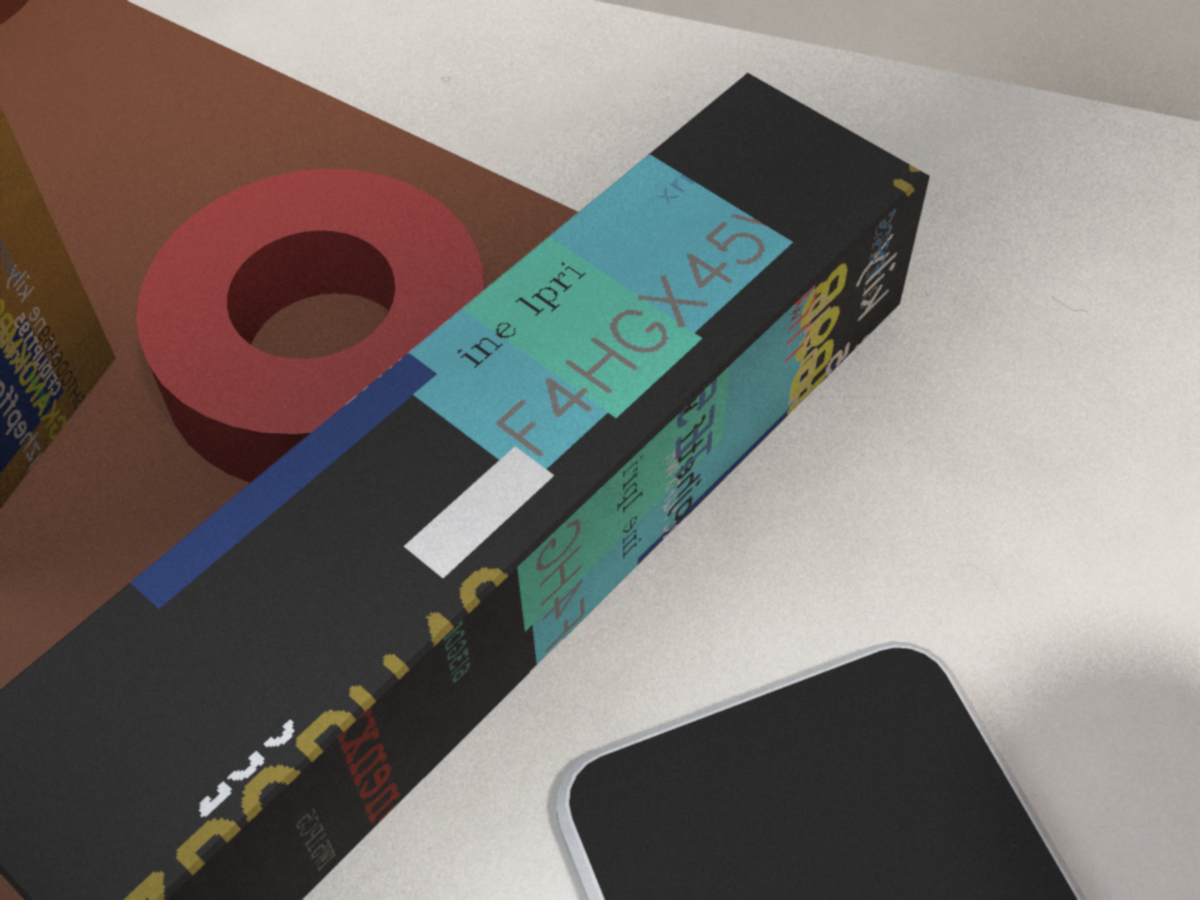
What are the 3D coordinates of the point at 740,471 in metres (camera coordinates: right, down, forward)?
(0.027, 0.004, 0.283)

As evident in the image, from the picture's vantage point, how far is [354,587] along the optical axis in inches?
8.89

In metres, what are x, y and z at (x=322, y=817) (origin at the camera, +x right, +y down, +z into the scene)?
(-0.042, 0.055, 0.225)

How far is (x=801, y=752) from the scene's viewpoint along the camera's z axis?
9.53 inches

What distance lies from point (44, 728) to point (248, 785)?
0.03 metres

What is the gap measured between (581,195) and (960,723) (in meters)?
0.14

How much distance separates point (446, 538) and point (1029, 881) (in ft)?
0.34

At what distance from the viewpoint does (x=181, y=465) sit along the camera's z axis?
11.22 inches

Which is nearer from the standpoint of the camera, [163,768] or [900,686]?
[163,768]

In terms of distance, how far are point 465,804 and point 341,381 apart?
7.9cm

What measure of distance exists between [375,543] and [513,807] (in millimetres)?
51

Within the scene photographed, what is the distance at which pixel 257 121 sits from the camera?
33.8cm

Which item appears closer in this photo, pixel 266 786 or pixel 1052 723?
pixel 266 786

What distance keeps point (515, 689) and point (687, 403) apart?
5.8cm

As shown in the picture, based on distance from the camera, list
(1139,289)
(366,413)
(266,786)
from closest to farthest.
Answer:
(266,786)
(366,413)
(1139,289)

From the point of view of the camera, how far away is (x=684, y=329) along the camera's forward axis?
25.3cm

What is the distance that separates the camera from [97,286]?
311 mm

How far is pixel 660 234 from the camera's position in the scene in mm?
266

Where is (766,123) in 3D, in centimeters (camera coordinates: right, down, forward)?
(3.1, -6.1, 28.1)

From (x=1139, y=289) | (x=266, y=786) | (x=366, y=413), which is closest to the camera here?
(x=266, y=786)

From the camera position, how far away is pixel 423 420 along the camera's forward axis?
0.24m

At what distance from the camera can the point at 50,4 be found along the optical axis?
14.26 inches
